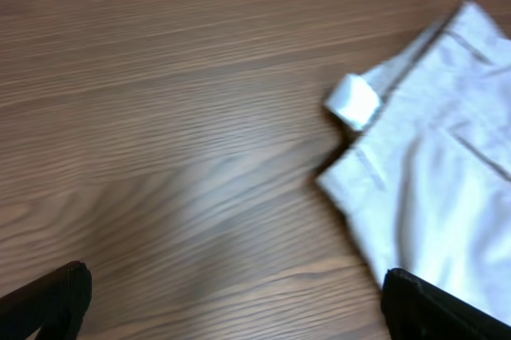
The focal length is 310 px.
Input: How much lateral travel brings the tool tip in line with the cloth at 431,184, in cm? Answer in JSON. Positive means right.
Output: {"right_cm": 18.5}
Input: Still short of the cloth at 431,184 after the jaws advance 8 cm straight ahead? Answer in JSON.
Output: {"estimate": true}
